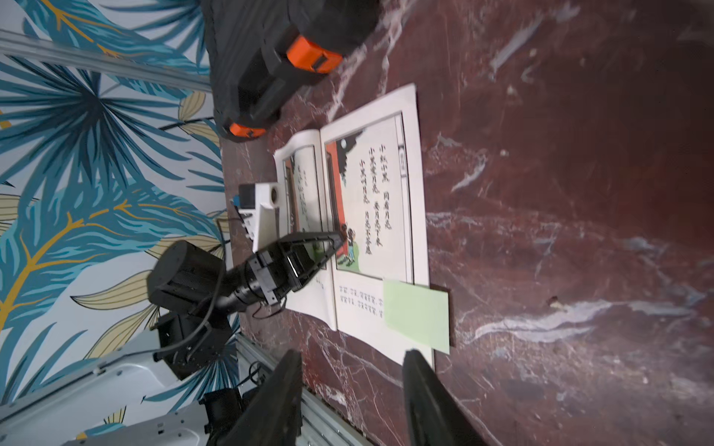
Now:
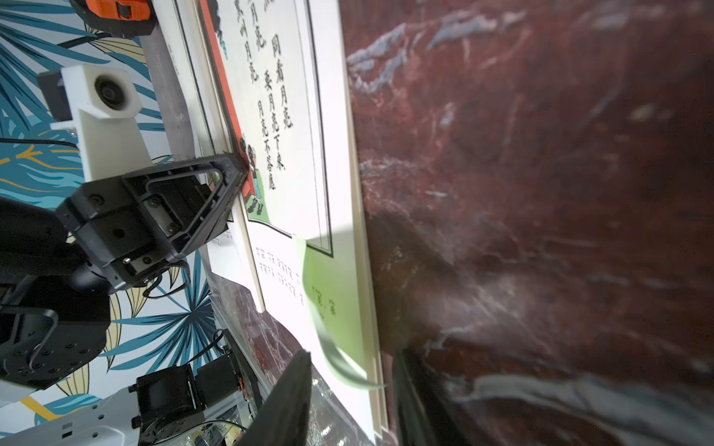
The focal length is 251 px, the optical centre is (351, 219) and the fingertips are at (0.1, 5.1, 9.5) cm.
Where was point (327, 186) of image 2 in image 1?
[413, 258]
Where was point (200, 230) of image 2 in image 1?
[314, 273]
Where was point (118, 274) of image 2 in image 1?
[275, 296]
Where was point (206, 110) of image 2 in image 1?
[320, 206]
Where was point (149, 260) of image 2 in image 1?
[283, 290]
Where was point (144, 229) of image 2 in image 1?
[284, 272]
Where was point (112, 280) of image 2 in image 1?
[270, 300]
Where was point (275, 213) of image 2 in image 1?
[366, 266]
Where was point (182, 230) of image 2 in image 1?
[304, 273]
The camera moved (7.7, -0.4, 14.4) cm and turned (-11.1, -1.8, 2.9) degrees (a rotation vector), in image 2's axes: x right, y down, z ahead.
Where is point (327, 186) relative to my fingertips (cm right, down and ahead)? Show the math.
Match in image 1: (413, 258)
Lens distortion: small
Corrected for the turn = (413, 258) rotated by (11.1, 1.8, -2.9) degrees = (421, 206)
Disparity in x = 421 - 327 = 94 px
Pixels from centre = 421 - 351 = 70 px
Depth = (focal length · move right - pixels from centre · move ahead) / disparity = (251 · 7.7 - 70 · 14.4) / 94 = (1932.7 - 1008) / 94 = 924.7 / 94 = 9.8 cm
Right of the camera = (x - centre x) · depth / focal length = (327 - 351) · 9.8 / 251 = -0.9 cm
Down from the camera = (y - centre y) · depth / focal length = (186 - 219) · 9.8 / 251 = -1.3 cm
From the fingertips = (right, down, depth) - fingertips = (-0.9, -1.3, 9.8) - (0.1, 5.1, 9.5) = (-1.0, -6.4, 0.3) cm
Is that point where the fingertips would close? no
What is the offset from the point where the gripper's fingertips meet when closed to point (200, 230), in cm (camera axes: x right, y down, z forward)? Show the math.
Match in image 1: (314, 273)
Lens distortion: small
Corrected for the turn = (314, 273) rotated by (11.1, 1.8, -2.9) degrees = (324, 225)
Disparity in x = 324 - 200 = 124 px
Pixels from centre = 324 - 351 = -27 px
Depth = (focal length · move right - pixels from centre · move ahead) / disparity = (251 · 7.7 - (-27) · 14.4) / 124 = (1932.7 - (-388.8)) / 124 = 2321.5 / 124 = 18.7 cm
Right of the camera = (x - centre x) · depth / focal length = (200 - 351) · 18.7 / 251 = -11.2 cm
Down from the camera = (y - centre y) · depth / focal length = (230 - 219) · 18.7 / 251 = 0.8 cm
From the fingertips = (right, down, depth) - fingertips = (-11.2, 0.8, 18.7) - (0.1, 5.1, 9.5) = (-11.3, -4.3, 9.2) cm
Is that point where the fingertips would close? no
